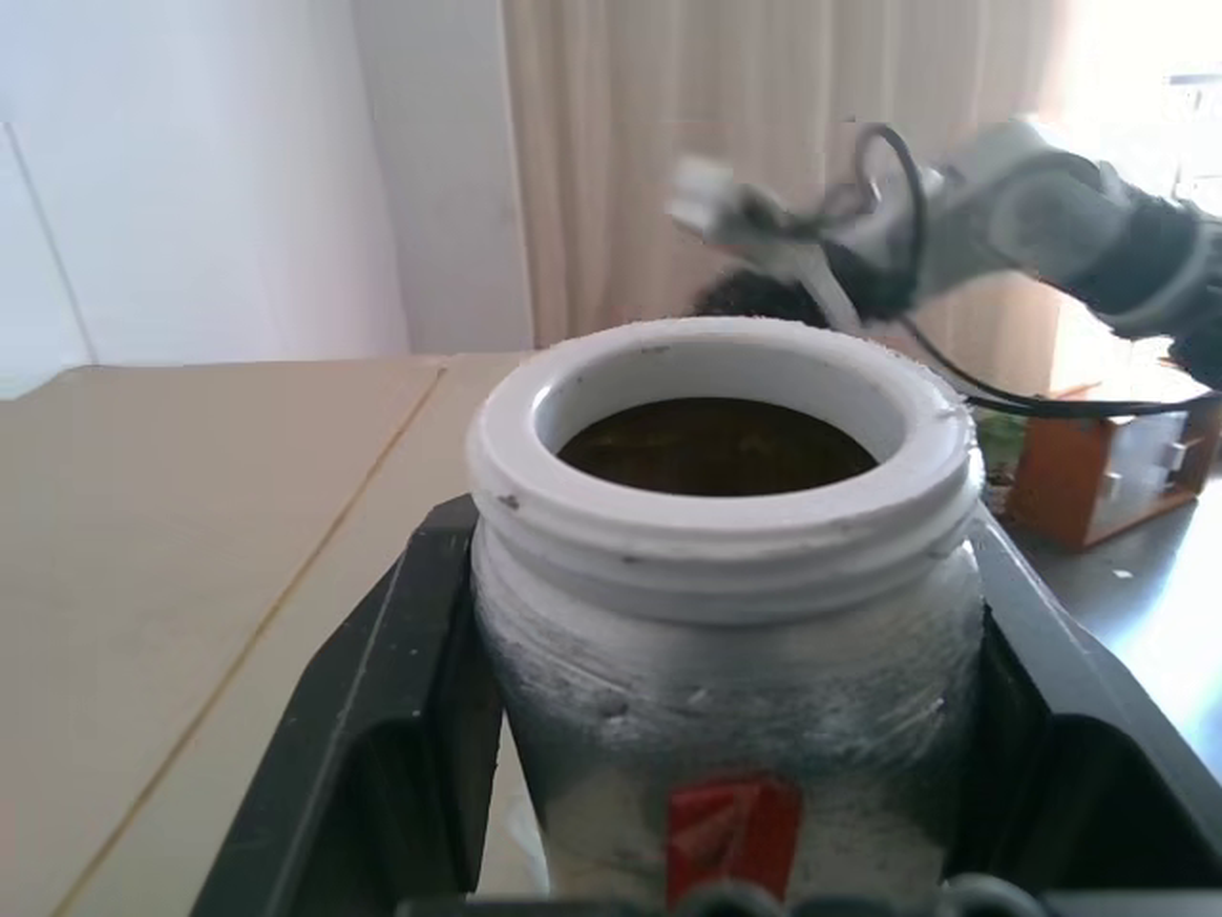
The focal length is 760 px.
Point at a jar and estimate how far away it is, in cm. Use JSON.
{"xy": [680, 640], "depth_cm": 5.6}
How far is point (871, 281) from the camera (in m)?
0.32
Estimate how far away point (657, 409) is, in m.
0.08
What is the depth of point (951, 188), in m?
0.32
